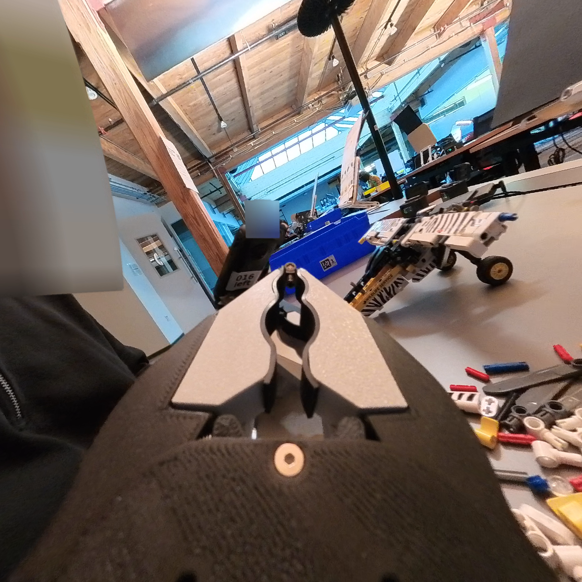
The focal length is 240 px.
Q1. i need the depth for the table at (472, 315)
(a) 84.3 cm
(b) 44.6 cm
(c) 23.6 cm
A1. c

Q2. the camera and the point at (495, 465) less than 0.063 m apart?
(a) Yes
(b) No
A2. b

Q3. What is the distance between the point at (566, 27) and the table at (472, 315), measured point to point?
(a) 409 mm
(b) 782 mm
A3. a

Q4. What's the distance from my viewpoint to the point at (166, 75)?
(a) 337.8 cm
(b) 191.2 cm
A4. a

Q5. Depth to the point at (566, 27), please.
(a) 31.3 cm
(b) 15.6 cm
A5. a

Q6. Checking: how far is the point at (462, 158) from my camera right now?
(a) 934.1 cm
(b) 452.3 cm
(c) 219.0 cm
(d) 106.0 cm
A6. c

